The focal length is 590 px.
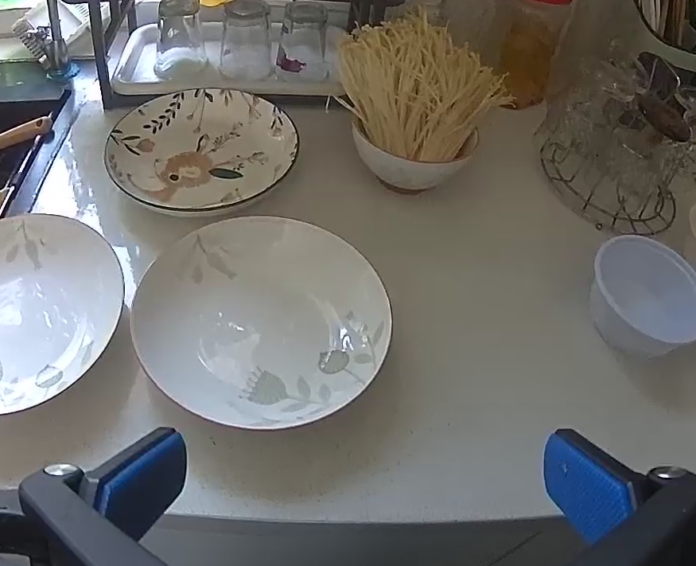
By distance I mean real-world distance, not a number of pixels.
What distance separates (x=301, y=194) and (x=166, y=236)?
12.7 cm

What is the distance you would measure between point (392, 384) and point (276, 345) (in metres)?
0.088

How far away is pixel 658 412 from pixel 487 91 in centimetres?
32.2

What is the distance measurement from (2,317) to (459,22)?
1.619 feet

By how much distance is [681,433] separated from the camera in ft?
1.386

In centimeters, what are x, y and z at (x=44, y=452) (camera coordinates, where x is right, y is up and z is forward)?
(-20.6, -11.2, 35.5)

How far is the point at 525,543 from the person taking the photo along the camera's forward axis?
390 millimetres

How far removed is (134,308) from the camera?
1.285 feet

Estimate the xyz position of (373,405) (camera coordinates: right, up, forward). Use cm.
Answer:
(1.8, -8.5, 41.2)

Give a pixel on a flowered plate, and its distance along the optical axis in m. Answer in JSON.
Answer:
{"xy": [201, 148], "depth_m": 0.553}

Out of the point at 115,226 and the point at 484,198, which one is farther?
the point at 484,198

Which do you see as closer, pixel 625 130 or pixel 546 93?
pixel 625 130

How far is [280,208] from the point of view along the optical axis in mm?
521

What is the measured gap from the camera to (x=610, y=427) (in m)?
0.420

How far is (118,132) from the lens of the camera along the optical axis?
20.76 inches

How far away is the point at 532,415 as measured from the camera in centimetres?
42.1

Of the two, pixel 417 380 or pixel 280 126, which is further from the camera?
pixel 280 126

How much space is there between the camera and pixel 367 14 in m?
0.617
